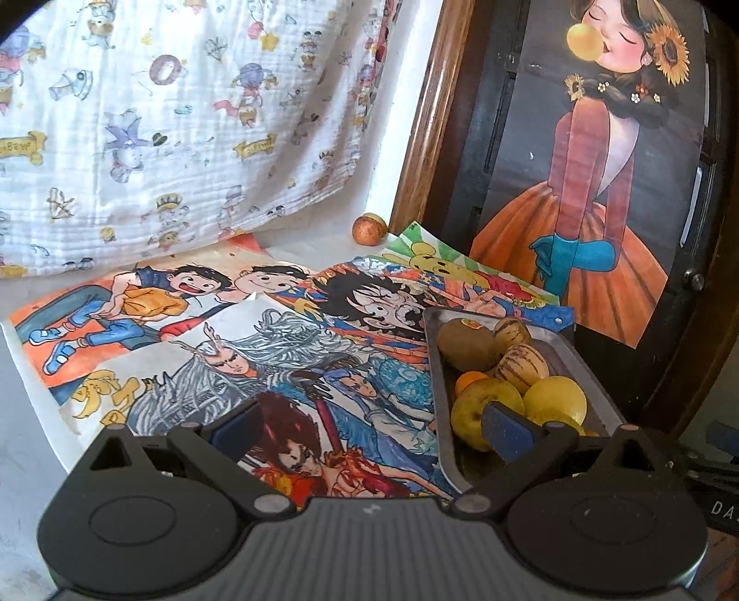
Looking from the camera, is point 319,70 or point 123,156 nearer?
point 123,156

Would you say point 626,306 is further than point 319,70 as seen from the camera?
Yes

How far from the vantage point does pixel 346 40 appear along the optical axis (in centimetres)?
44.2

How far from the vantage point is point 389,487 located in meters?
0.184

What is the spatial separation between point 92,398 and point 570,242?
994 mm

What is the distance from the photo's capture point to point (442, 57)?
1.927 ft

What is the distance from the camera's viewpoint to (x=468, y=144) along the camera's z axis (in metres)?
0.833

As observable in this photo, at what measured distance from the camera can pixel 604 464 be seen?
62 mm

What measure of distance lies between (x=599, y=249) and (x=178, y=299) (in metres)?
0.952

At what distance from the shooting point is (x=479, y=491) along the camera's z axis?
6.3 cm

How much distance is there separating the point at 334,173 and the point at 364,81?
0.629 feet

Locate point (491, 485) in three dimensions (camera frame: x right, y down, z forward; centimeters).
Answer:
(2.5, 3.5, 6.4)

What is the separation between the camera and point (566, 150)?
0.723m

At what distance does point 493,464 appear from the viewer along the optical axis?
210 mm

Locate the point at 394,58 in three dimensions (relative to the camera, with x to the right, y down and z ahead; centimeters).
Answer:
(5.0, -58.5, 59.9)

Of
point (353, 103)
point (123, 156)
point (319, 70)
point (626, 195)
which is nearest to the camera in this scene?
point (123, 156)

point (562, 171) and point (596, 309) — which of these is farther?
point (596, 309)

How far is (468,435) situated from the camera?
0.208m

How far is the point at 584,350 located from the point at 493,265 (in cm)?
37.8

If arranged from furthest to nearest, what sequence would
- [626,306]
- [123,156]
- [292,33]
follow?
[626,306]
[292,33]
[123,156]

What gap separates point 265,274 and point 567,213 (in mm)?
782

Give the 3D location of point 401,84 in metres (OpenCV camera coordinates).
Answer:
(0.068, -0.541, 0.650)

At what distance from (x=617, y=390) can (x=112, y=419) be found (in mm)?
1168
